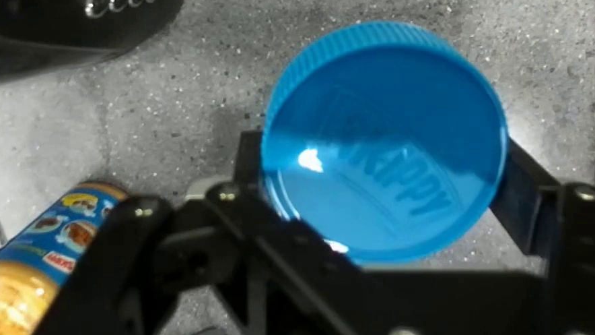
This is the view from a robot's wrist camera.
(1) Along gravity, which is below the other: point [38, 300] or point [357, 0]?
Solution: point [357, 0]
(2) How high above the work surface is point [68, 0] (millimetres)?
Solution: about 128 millimeters
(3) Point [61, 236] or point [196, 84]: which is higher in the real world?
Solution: point [61, 236]
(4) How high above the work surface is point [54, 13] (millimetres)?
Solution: about 132 millimeters
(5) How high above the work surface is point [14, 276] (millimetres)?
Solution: about 111 millimeters
